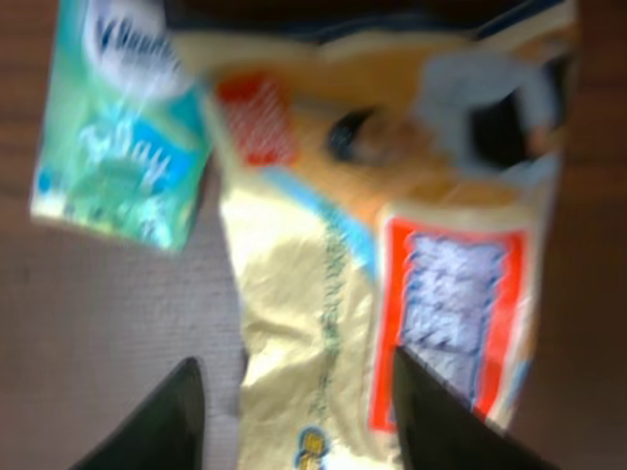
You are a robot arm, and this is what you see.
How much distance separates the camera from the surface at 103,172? 12.4 cm
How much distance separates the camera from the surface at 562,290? 19.7 cm
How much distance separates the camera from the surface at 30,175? 15.0 cm
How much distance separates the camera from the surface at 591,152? 17.5 cm
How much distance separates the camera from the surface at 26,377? 18.0 cm
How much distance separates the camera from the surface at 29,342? 17.4 cm
